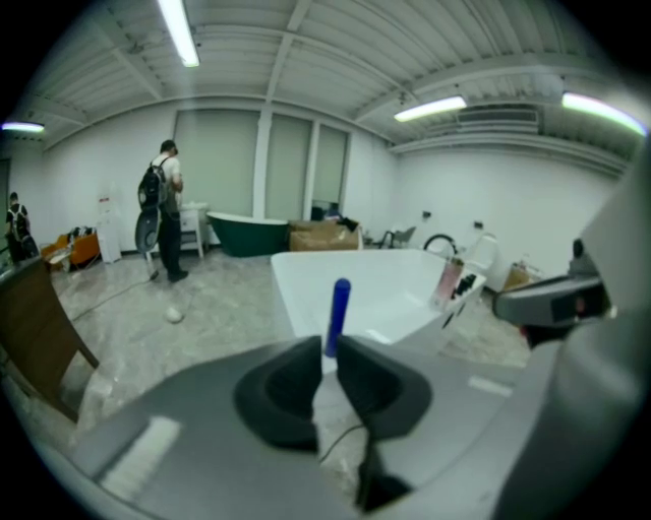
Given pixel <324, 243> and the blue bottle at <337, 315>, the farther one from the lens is pixel <324, 243>.
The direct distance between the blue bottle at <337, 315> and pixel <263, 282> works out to 1.6 meters.
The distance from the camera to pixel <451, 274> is 0.5 meters.
